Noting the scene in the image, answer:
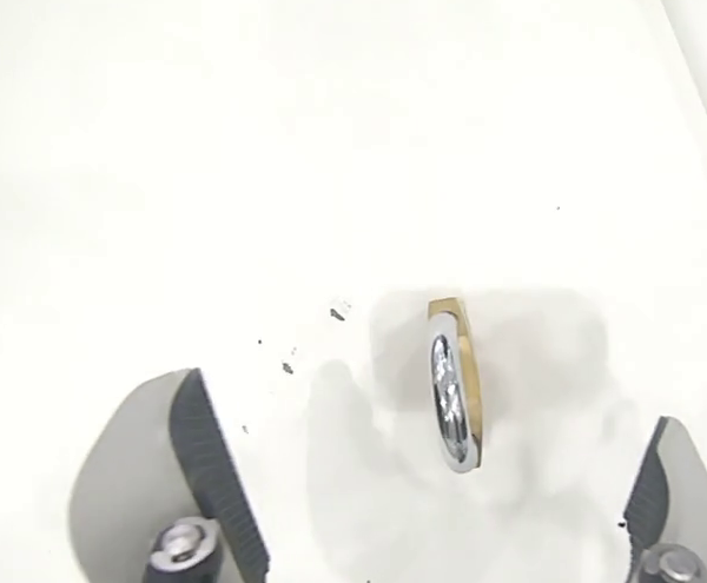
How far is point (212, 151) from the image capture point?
7.80 inches

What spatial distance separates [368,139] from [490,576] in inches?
5.84

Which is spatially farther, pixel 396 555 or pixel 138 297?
pixel 138 297

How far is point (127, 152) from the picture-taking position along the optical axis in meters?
0.20

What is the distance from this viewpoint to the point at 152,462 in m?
0.10

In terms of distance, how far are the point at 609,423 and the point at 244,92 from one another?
154mm

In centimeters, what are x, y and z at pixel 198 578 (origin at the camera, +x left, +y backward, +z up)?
(2.4, -8.1, -4.2)

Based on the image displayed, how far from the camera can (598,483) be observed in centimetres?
16.8

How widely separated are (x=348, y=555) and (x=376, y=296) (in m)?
0.09

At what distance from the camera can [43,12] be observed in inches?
8.36

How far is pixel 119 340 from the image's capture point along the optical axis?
20.7 cm

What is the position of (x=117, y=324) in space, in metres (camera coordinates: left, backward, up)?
(0.080, -0.207, -0.012)

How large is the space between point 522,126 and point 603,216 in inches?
1.41

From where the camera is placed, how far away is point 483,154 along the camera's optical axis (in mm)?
177

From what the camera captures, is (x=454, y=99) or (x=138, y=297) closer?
(x=454, y=99)

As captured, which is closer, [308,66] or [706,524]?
[706,524]

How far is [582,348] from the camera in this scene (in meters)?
0.17
